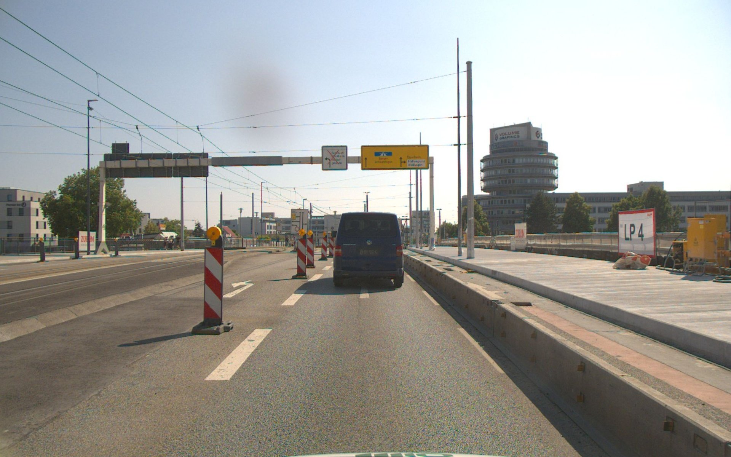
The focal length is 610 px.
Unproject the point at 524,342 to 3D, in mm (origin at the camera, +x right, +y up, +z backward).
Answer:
(1779, -1305, -7159)

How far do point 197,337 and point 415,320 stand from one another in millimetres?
3682

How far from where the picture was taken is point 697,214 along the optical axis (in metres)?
18.2

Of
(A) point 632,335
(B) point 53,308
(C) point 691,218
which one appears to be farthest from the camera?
(C) point 691,218

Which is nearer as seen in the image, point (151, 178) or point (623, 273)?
point (623, 273)

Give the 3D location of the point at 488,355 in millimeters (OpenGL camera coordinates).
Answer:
(1429, -1522, -7525)

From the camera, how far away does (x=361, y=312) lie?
11265mm

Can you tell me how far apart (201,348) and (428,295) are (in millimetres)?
7341

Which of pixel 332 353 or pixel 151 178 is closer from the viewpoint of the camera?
pixel 332 353

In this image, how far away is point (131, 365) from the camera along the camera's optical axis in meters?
6.82

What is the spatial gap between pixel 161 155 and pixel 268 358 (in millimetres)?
50332

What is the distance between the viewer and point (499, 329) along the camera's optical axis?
851 centimetres

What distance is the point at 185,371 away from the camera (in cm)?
662

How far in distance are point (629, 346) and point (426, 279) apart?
32.8ft

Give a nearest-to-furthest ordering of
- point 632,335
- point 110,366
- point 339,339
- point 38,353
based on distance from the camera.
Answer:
1. point 110,366
2. point 38,353
3. point 339,339
4. point 632,335

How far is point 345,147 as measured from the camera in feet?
173

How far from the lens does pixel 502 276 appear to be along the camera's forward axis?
66.7 ft

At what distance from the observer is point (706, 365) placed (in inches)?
292

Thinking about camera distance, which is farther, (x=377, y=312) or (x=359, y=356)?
(x=377, y=312)

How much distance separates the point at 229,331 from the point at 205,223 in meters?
1.56

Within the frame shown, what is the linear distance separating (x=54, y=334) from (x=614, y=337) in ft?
26.7

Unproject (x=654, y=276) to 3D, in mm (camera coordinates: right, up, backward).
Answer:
(7463, -1304, -16197)

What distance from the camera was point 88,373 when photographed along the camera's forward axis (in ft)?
21.1
